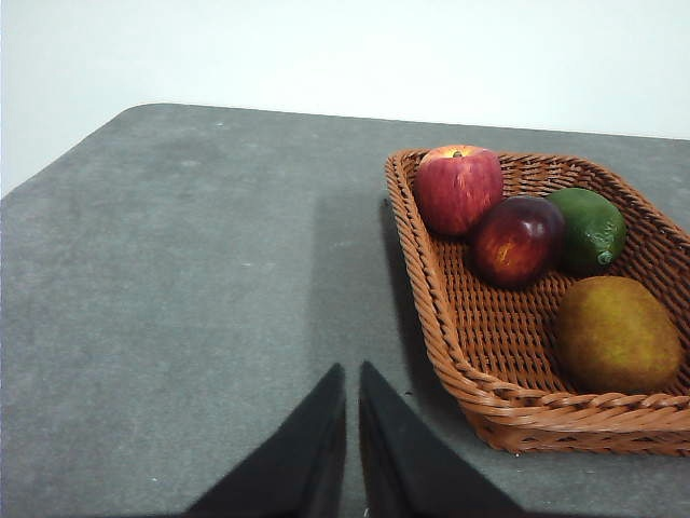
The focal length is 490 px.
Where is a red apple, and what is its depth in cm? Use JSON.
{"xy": [458, 189], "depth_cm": 36.5}
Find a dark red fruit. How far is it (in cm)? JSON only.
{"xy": [516, 241], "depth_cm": 32.1}
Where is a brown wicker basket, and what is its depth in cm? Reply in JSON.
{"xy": [474, 378], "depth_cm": 20.2}
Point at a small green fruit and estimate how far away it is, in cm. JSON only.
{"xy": [588, 229], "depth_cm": 34.3}
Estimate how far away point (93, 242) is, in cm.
37.8
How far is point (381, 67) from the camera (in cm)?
67.1
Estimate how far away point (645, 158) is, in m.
0.651
